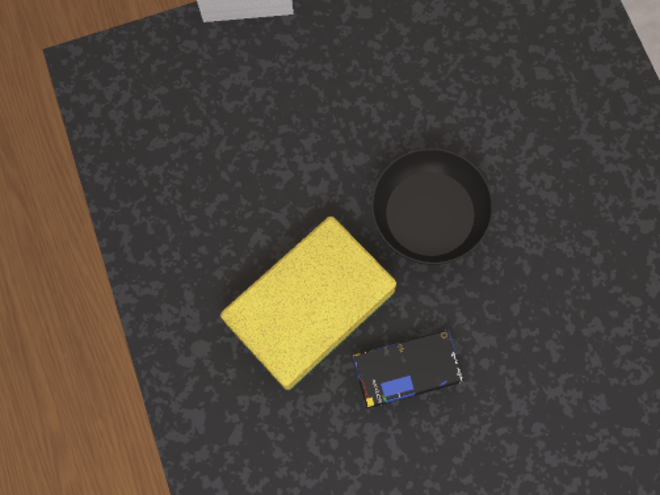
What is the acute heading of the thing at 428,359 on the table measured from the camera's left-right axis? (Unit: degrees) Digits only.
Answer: 15
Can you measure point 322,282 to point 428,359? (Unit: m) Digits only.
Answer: 0.089
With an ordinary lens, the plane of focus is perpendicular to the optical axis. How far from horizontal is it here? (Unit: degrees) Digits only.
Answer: 15
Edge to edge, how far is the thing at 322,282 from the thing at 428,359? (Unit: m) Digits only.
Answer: 0.013
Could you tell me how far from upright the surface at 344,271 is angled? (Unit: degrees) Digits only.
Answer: 90
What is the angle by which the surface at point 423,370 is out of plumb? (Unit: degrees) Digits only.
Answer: 90
